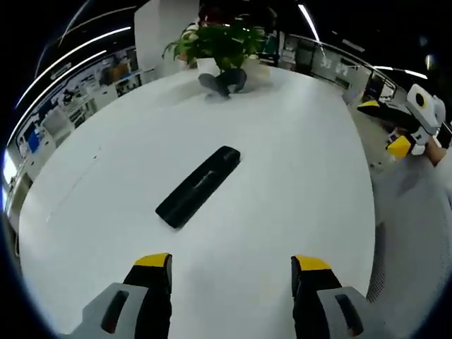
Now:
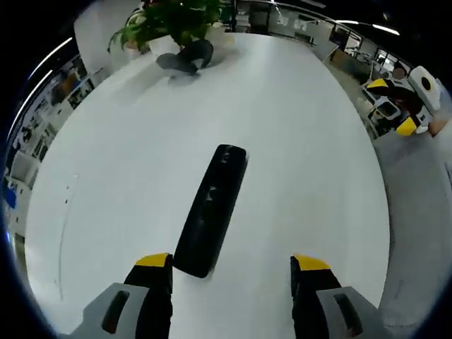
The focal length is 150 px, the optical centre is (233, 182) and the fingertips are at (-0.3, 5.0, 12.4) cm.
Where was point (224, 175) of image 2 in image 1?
[220, 165]
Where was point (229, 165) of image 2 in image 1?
[226, 160]
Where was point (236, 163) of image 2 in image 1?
[231, 160]
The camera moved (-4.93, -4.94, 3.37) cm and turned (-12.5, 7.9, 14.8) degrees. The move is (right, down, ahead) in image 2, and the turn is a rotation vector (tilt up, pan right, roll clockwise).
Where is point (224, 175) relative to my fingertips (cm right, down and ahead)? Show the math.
Match in image 1: (220, 165)
Lens distortion: small
Without the rotation = (220, 165) rotated by (12.5, -7.9, -14.8) degrees = (189, 137)
Shift in y = 137 - 175 = -38 px
Pixels from centre = 137 - 182 = -45 px
Depth = (focal length * move down - pixels from centre * move ahead) / shift = (150 * (-4.94) - (-45) * 3.37) / (-38) = (-741 - (-151.65)) / (-38) = -589.35 / (-38) = 15.5 cm
Right of the camera = (x - centre x) * depth / focal length = (224 - 233) * 15.5 / 150 = -0.9 cm
Down from the camera = (y - centre y) * depth / focal length = (175 - 182) * 15.5 / 150 = -0.7 cm
From the fingertips = (right, down, depth) - fingertips = (-0.9, -0.7, 15.5) - (-0.3, 5.0, 12.4) = (-0.6, -5.7, 3.1) cm
If I closed now, would that point be between the fingertips? no
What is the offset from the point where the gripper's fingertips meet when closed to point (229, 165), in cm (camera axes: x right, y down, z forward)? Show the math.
Match in image 1: (226, 160)
Lens distortion: small
Without the rotation = (226, 160) rotated by (12.5, -7.9, -14.8) degrees = (194, 130)
Shift in x = 194 - 229 = -35 px
Pixels from centre = 194 - 233 = -39 px
Depth = (focal length * move right - pixels from centre * move ahead) / shift = (150 * (-4.93) - (-39) * 3.37) / (-35) = (-739.5 - (-131.43)) / (-35) = -608.07 / (-35) = 17.4 cm
Right of the camera = (x - centre x) * depth / focal length = (229 - 233) * 17.4 / 150 = -0.5 cm
Down from the camera = (y - centre y) * depth / focal length = (165 - 182) * 17.4 / 150 = -2.0 cm
From the fingertips = (right, down, depth) - fingertips = (-0.5, -2.0, 17.4) - (-0.3, 5.0, 12.4) = (-0.2, -7.0, 5.0) cm
If I closed now, would that point be between the fingertips? no
